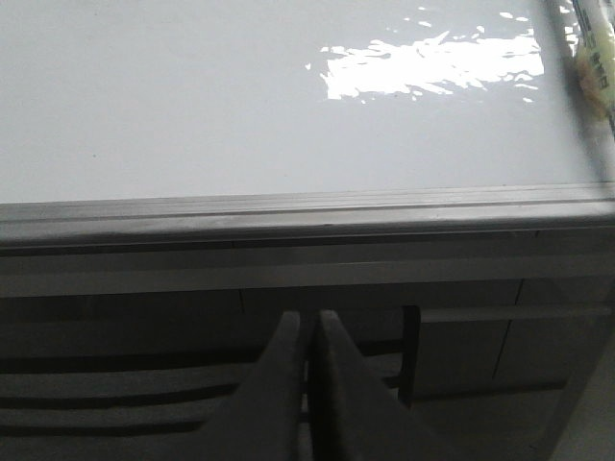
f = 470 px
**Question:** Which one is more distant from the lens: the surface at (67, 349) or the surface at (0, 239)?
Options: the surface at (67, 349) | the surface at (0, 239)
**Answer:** the surface at (67, 349)

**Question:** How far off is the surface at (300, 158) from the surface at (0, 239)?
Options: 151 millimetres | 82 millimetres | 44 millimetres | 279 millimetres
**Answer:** 151 millimetres

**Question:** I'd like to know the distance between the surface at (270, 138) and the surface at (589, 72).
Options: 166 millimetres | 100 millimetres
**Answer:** 166 millimetres

